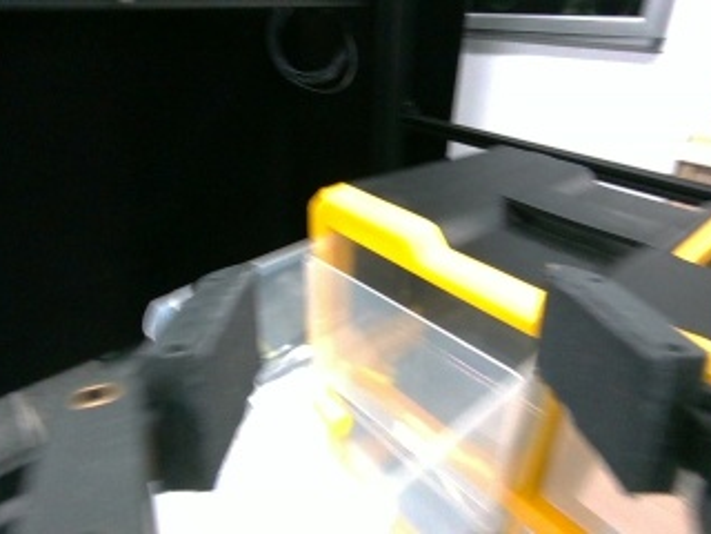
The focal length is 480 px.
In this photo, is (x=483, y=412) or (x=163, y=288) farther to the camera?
(x=163, y=288)

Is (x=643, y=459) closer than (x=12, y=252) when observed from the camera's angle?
Yes

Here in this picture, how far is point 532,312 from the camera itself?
158mm

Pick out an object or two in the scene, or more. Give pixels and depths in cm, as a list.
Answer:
- drawer wall (409, 343): 19.3 cm

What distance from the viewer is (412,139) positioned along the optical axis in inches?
55.77

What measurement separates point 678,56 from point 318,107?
88.8cm

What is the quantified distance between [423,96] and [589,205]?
1177 millimetres

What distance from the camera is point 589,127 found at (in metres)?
1.26

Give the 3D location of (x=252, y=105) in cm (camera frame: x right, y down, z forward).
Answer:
(-27.3, -42.5, 127.1)

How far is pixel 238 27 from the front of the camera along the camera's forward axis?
1167 millimetres

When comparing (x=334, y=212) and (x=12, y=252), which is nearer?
(x=334, y=212)

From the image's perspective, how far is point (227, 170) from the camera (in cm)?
131.4

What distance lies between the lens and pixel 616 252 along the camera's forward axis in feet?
0.64

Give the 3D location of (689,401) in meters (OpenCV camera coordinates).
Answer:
(0.047, 0.019, 0.067)

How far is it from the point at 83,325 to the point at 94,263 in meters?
0.19

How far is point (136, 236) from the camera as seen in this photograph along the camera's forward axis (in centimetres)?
125.1

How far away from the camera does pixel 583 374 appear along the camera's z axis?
0.08 meters

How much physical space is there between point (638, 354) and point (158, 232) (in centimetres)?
133.9
